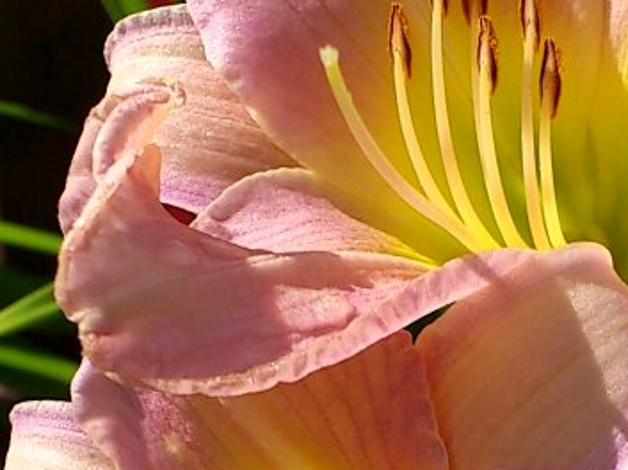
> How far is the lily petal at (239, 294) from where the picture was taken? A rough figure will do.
~11 inches
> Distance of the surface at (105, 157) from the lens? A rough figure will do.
~11 inches
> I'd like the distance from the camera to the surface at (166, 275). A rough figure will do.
~11 inches
